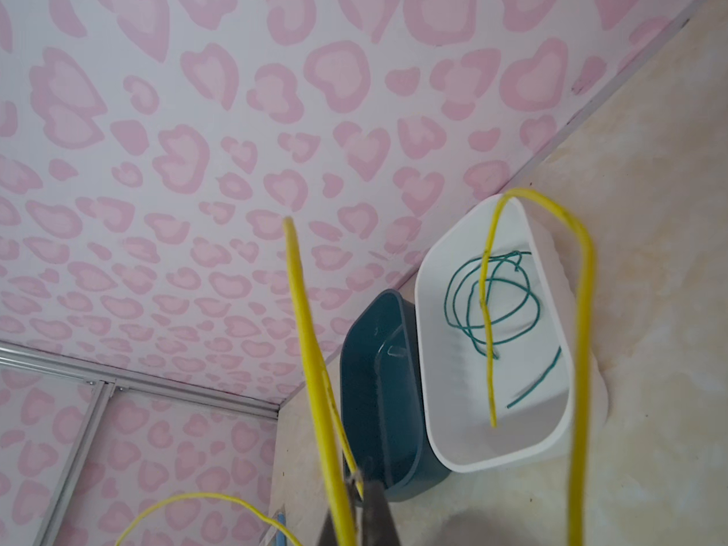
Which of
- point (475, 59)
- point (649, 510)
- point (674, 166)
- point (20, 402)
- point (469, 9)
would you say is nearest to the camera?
point (649, 510)

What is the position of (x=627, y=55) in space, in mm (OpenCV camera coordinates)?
(277, -214, 418)

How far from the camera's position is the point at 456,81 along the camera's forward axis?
17.04 inches

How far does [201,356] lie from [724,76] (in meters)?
0.887

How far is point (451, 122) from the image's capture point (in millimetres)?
466

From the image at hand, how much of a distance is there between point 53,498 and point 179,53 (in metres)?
0.770

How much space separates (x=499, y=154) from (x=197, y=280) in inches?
20.19

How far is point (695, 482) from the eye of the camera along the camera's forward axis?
0.252 m

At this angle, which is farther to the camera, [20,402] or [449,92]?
[20,402]

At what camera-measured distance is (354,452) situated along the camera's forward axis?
51.1 centimetres

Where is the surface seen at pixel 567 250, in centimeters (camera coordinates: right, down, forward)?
(20.4, -2.0, 39.1)

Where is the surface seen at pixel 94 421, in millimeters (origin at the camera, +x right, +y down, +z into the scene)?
(-564, 292, 783)

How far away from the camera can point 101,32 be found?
396 mm

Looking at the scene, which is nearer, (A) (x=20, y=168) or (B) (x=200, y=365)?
(A) (x=20, y=168)

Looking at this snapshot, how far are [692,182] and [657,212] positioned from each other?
30 mm

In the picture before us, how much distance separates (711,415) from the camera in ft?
0.841

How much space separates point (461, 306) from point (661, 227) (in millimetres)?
215

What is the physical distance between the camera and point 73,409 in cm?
79.6

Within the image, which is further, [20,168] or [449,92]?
[20,168]

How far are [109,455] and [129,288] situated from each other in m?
0.376

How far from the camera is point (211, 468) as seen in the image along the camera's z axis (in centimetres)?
87.9

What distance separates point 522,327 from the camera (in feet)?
1.318

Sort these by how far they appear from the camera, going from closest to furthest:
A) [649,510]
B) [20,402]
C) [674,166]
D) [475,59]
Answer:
[649,510] → [674,166] → [475,59] → [20,402]
